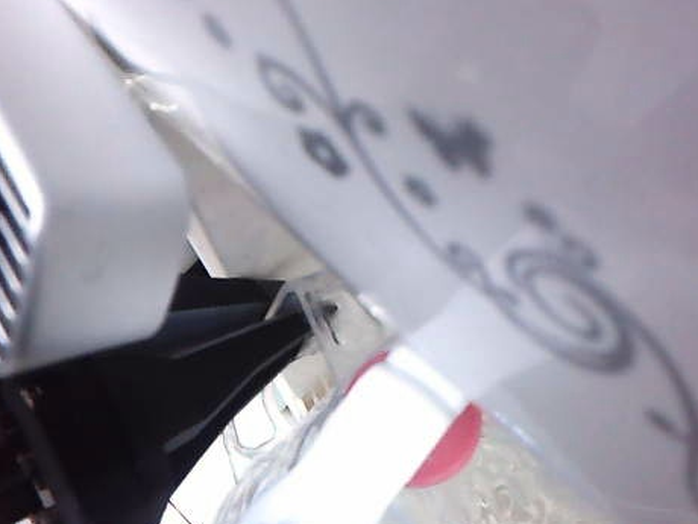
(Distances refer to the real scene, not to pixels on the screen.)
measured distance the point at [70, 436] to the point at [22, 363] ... 6 cm
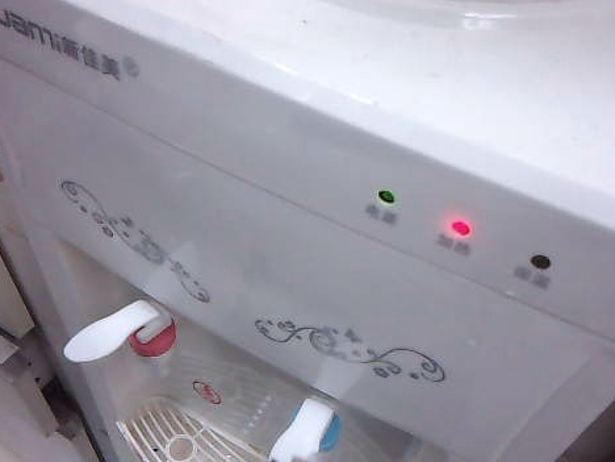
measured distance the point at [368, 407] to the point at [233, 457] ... 22 cm
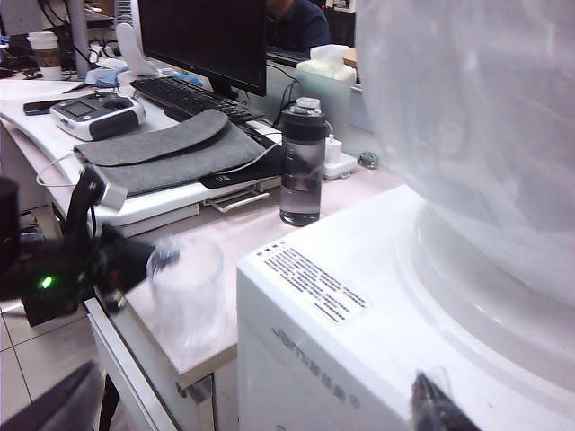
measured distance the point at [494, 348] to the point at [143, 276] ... 35 cm
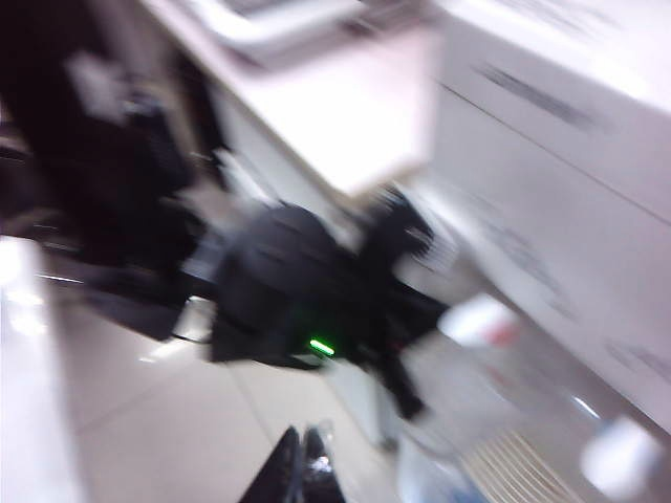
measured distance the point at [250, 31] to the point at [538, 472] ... 56 cm
